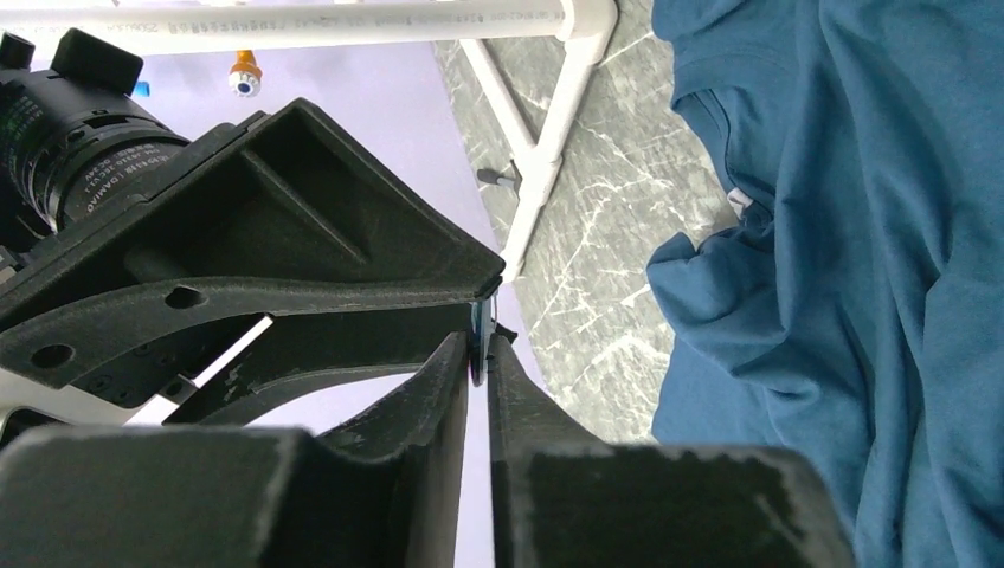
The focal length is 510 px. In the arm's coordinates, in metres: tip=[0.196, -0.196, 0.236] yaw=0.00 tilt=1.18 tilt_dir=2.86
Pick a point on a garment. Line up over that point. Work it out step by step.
Garment: at (831, 304)
Spot straight below the gripper: (947, 218)
Error right in the picture ≈ -0.028 m
Error up in the picture ≈ -0.068 m
Picture right, in the arm's axes = (cos(yaw), sin(yaw)) = (cos(0.00), sin(0.00)) = (1.000, 0.000)
Picture up, in the arm's axes = (-sin(yaw), cos(yaw)) = (0.000, 1.000)
Move = error right × picture right + error up × picture up = -0.028 × (1.000, 0.000) + (-0.068) × (0.000, 1.000) = (-0.028, -0.068) m
Target = tip + move = (0.196, -0.196) + (-0.028, -0.068) = (0.168, -0.264) m
Distance to move = √((-0.028)² + (-0.068)²) = 0.074 m
Lined up before moving (within 0.02 m)? 0.074 ≥ 0.02, so no
